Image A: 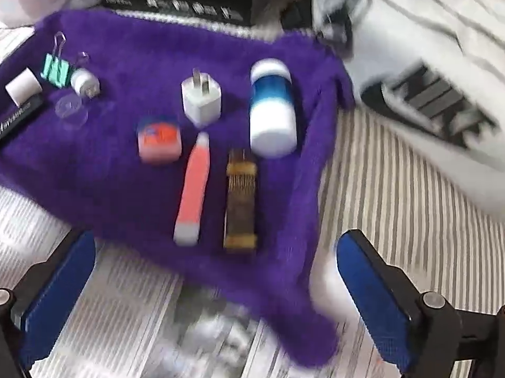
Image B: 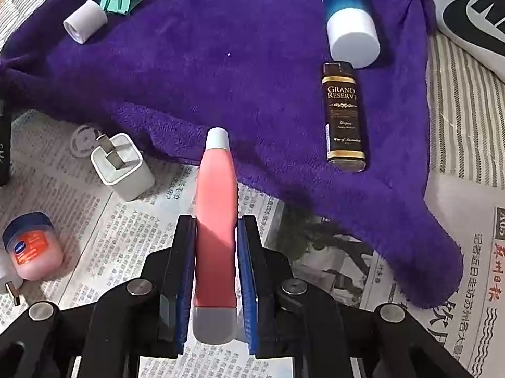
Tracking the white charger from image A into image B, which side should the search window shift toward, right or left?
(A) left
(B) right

(A)

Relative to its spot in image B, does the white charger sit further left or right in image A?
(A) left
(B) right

(B)

